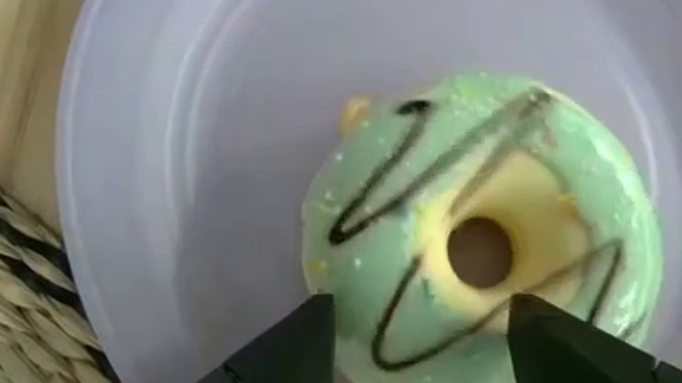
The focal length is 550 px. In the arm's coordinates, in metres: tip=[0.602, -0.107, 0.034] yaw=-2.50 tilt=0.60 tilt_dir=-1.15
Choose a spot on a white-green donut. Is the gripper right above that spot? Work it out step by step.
White-green donut: pixel (482, 251)
Where the gripper would land: (432, 323)
Error right in the picture ≈ 0.015 m
Error up in the picture ≈ 0.019 m
Picture right, in the arm's axes = (cos(yaw), sin(yaw)) = (cos(-2.50), sin(-2.50)) = (-0.801, -0.598)
Picture up, in the arm's axes = (-sin(yaw), cos(yaw)) = (0.598, -0.801)
Move = error right × picture right + error up × picture up = 0.015 × (-0.801, -0.598) + 0.019 × (0.598, -0.801) = (-0.001, -0.024) m
Goal = tip + move = (0.602, -0.107) + (-0.001, -0.024) = (0.601, -0.131) m
Distance to move = √((-0.001)² + (-0.024)²) = 0.024 m
Lined up (within 0.02 m)? 0.024 ≥ 0.02, so no
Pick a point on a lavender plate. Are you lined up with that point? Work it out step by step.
Lavender plate: pixel (184, 132)
Where the gripper would land: (432, 323)
Error right in the picture ≈ -0.057 m
Error up in the picture ≈ 0.046 m
Picture right, in the arm's axes = (cos(yaw), sin(yaw)) = (cos(-2.50), sin(-2.50)) = (-0.801, -0.598)
Picture up, in the arm's axes = (-sin(yaw), cos(yaw)) = (0.598, -0.801)
Move = error right × picture right + error up × picture up = -0.057 × (-0.801, -0.598) + 0.046 × (0.598, -0.801) = (0.073, -0.003) m
Goal = tip + move = (0.602, -0.107) + (0.073, -0.003) = (0.675, -0.110) m
Distance to move = √(0.073² + (-0.003)²) = 0.073 m
Lined up (within 0.02 m)? 0.073 ≥ 0.02, so no
